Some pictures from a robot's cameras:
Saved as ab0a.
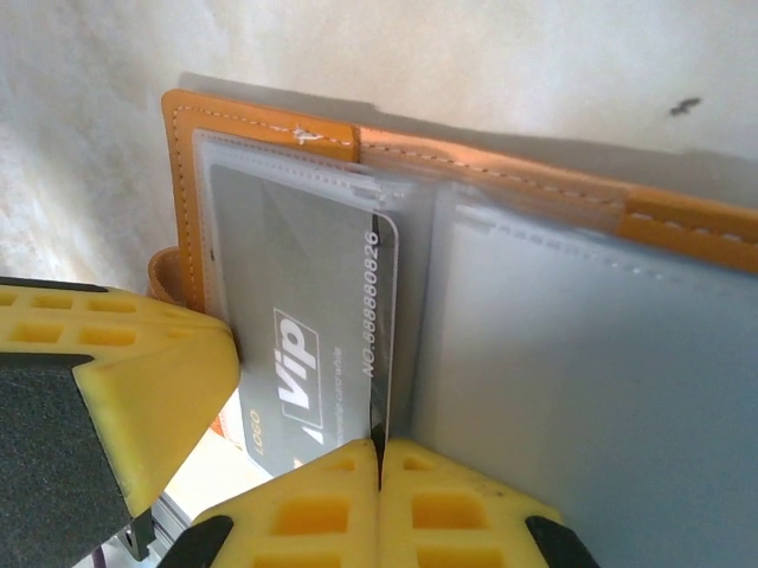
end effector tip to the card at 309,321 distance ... 3.2 cm
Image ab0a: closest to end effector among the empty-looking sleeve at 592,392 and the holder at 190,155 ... the empty-looking sleeve
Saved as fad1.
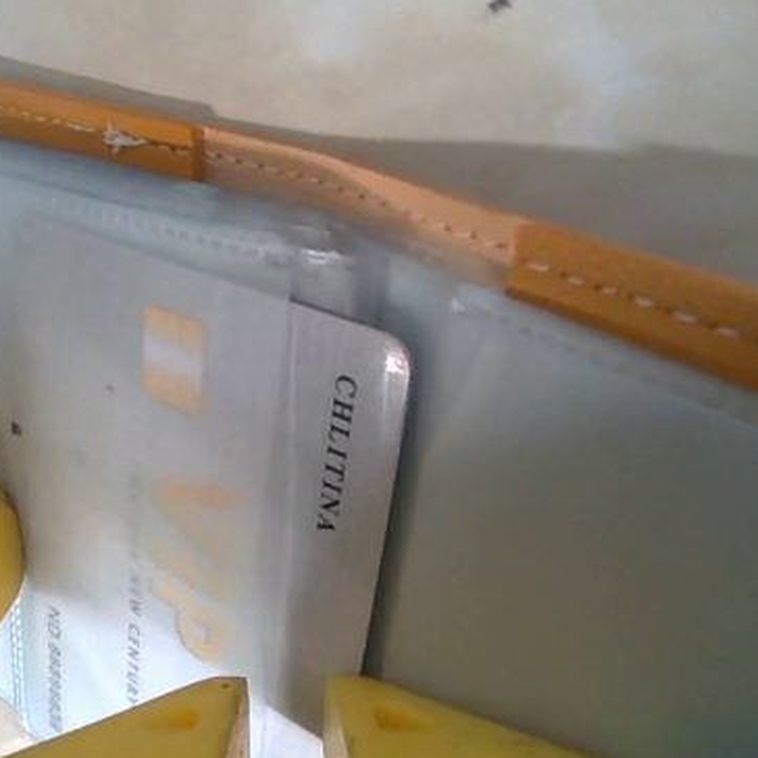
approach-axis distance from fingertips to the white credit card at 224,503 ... 1.0 cm
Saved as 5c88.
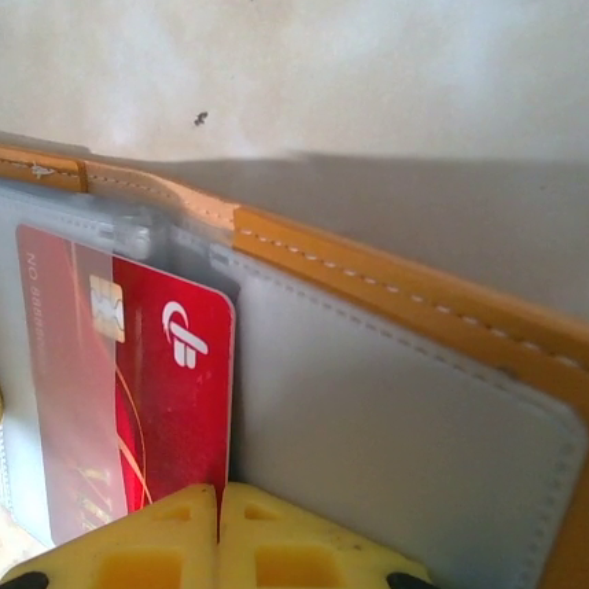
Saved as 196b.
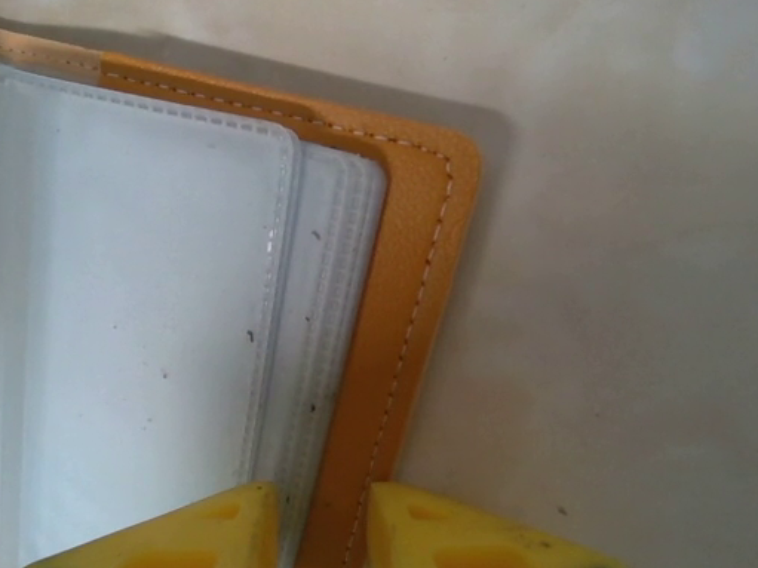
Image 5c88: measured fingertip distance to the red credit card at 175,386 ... 2.4 cm
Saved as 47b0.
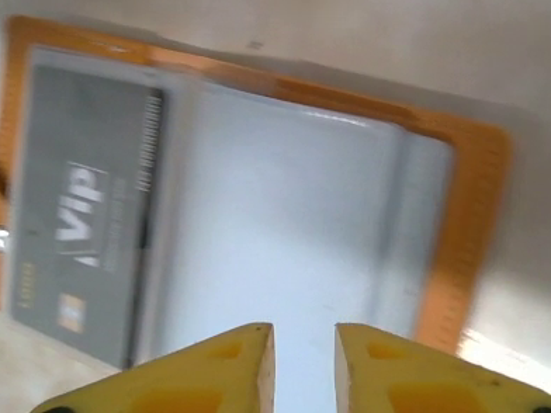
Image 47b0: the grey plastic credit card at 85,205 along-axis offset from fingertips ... 7.3 cm
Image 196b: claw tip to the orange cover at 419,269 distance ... 4.3 cm
